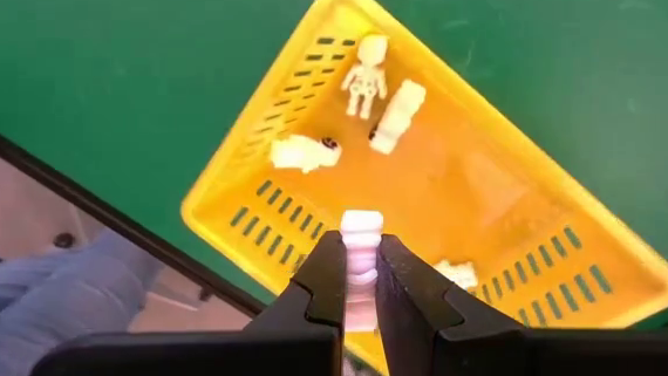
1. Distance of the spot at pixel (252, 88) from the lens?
186mm, roughly.
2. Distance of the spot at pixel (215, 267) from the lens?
246mm, roughly.
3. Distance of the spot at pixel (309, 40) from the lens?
118mm, roughly.
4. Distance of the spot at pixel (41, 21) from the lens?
196mm, roughly.
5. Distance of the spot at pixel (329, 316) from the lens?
62mm, roughly.
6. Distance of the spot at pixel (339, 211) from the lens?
202mm, roughly.
